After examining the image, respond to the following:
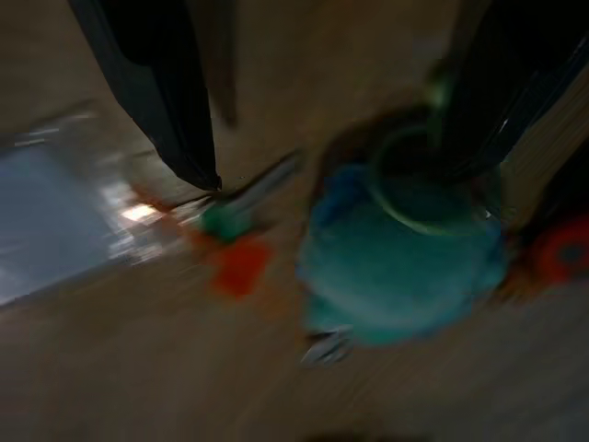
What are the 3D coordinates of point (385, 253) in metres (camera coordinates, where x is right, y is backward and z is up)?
(0.031, -0.126, -0.009)

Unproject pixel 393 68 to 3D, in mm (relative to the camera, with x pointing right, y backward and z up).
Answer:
(35, -128, 56)

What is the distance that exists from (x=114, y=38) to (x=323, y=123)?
0.090 m

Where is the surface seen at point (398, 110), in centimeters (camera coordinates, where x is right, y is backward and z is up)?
(4.0, -13.9, 4.5)

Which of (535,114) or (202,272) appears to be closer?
(535,114)

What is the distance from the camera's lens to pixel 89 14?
0.061 meters

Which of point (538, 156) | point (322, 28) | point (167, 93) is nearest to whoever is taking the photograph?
point (167, 93)

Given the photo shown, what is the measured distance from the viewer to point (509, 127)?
3.02 inches

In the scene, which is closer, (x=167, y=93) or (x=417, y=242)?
(x=167, y=93)

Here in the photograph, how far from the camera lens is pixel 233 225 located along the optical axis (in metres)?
0.170

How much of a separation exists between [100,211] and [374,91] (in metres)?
0.124

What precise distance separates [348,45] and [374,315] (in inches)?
3.80

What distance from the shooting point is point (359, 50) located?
4.86 inches

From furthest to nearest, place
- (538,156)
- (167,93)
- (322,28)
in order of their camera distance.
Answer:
(538,156), (322,28), (167,93)

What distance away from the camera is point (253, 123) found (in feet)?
0.455

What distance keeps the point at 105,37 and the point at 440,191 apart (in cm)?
10.1

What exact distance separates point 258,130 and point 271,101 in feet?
0.041

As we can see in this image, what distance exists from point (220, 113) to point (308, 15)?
4.5 cm

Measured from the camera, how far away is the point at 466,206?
118 millimetres

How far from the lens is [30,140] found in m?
0.133

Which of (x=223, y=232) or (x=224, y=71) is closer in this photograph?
(x=224, y=71)

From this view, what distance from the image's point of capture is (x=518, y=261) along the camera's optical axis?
19.1 centimetres

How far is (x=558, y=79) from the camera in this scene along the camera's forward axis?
67mm
